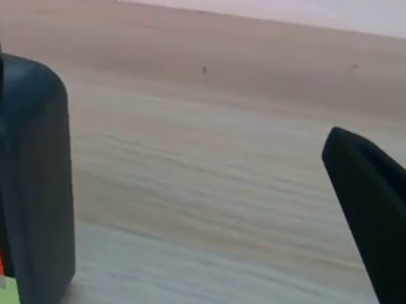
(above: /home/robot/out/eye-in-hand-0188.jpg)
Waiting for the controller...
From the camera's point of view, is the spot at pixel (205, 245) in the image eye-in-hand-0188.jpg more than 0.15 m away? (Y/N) Y
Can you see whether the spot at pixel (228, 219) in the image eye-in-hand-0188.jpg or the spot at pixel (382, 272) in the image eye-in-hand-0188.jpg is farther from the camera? Probably the spot at pixel (228, 219) in the image eye-in-hand-0188.jpg.
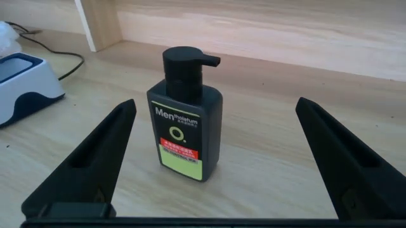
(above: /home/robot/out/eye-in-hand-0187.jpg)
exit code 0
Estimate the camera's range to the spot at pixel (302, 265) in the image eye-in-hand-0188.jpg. It's 0.223 m away.
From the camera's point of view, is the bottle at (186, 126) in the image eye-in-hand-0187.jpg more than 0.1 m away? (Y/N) Y
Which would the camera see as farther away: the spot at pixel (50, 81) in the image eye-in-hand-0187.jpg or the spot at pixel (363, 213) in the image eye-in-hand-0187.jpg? The spot at pixel (50, 81) in the image eye-in-hand-0187.jpg, by depth.
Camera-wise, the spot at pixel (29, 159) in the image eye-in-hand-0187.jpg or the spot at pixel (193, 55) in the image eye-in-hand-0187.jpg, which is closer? The nearer one is the spot at pixel (193, 55) in the image eye-in-hand-0187.jpg.
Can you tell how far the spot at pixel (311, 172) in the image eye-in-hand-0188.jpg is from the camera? Around 0.280 m.
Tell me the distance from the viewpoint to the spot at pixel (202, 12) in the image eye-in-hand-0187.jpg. Depth: 0.454 m.
